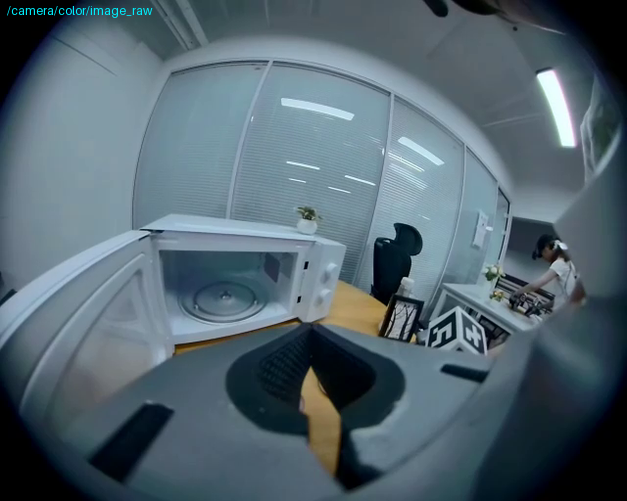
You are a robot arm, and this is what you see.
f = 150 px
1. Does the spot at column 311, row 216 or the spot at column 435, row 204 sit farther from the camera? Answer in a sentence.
Of the spot at column 311, row 216 and the spot at column 435, row 204, the more distant from the viewpoint is the spot at column 435, row 204.
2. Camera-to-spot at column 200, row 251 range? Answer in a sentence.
As far as I can tell, the spot at column 200, row 251 is 42.2 centimetres from the camera.
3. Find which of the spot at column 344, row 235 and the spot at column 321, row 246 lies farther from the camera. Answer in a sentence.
Comparing the spot at column 344, row 235 with the spot at column 321, row 246, the object at greater depth is the spot at column 344, row 235.
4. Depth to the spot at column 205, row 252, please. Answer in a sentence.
The distance from the camera to the spot at column 205, row 252 is 43.4 centimetres.
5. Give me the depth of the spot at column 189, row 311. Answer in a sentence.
The spot at column 189, row 311 sits 27.7 centimetres from the camera.
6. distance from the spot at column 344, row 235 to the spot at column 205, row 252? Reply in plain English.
Straight-line distance, the spot at column 344, row 235 to the spot at column 205, row 252: 91.7 centimetres.
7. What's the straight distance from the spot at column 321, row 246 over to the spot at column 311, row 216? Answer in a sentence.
The direct distance between the spot at column 321, row 246 and the spot at column 311, row 216 works out to 10.4 centimetres.
